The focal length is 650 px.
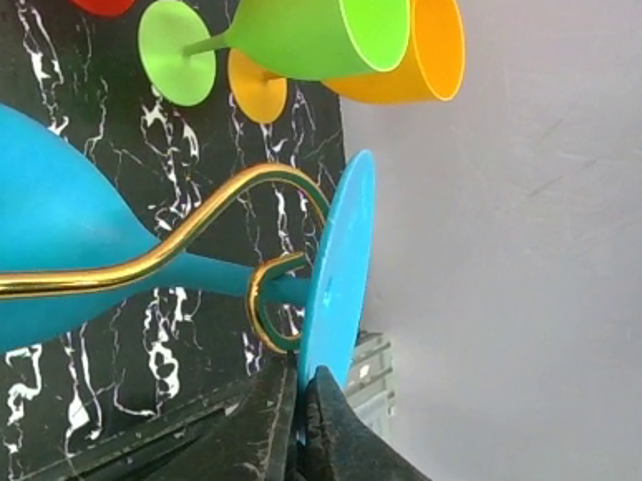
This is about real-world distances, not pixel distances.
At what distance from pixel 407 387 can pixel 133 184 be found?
402mm

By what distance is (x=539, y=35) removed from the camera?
577 mm

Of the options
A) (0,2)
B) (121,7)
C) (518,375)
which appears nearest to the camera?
(0,2)

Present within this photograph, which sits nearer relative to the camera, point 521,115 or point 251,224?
point 251,224

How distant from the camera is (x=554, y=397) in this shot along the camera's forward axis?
616 mm

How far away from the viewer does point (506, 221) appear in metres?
0.617

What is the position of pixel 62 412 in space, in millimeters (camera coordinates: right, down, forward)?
(-160, 106, 390)

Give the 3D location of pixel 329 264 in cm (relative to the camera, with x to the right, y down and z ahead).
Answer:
(0.2, 0.5, 14.0)

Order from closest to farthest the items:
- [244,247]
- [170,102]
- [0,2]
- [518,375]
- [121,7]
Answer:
[0,2]
[121,7]
[170,102]
[244,247]
[518,375]

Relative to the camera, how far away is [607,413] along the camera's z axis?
0.590 metres

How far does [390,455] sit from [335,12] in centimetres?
31.0

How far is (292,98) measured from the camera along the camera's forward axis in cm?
60.0

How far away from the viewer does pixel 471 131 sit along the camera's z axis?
62.3 cm

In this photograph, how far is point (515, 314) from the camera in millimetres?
627

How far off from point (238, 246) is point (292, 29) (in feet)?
0.657

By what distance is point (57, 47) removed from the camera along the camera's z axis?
0.401m

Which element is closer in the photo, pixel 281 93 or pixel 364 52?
pixel 364 52

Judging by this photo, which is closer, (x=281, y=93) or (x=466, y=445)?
(x=281, y=93)

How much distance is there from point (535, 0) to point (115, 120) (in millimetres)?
371

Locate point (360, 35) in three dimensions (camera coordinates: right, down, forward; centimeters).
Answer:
(2.5, -12.7, 41.7)

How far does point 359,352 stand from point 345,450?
59.1cm

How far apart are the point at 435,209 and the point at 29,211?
1.752 feet

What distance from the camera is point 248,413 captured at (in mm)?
107
